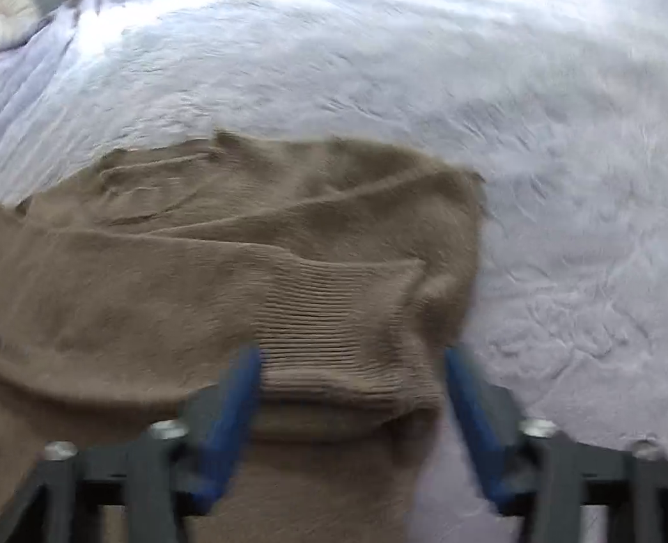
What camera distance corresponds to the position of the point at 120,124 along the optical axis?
1.165ft

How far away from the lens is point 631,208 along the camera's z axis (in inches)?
6.82

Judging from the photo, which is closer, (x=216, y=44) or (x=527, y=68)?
(x=527, y=68)

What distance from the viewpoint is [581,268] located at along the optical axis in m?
0.163

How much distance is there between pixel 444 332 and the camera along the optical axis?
0.539ft

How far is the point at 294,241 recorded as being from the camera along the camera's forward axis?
0.213 metres

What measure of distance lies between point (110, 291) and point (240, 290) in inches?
3.72

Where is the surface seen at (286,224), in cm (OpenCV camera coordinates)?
(-2.7, -2.6, 22.2)

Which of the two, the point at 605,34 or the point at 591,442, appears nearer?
the point at 591,442

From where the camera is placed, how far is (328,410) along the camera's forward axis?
0.499 feet

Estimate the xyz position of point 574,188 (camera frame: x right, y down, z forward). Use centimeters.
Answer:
(13.7, -4.6, 19.1)

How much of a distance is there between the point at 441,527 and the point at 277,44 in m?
0.451

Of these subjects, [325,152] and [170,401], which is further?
[325,152]

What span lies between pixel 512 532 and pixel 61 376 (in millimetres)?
244

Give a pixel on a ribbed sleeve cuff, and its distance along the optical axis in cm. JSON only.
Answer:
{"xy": [342, 302], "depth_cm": 18.4}

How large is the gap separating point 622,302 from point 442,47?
0.910 feet

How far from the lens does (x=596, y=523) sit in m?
0.099

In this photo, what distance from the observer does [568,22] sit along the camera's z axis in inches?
12.26

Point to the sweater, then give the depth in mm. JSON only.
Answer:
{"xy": [209, 264], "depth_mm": 215}
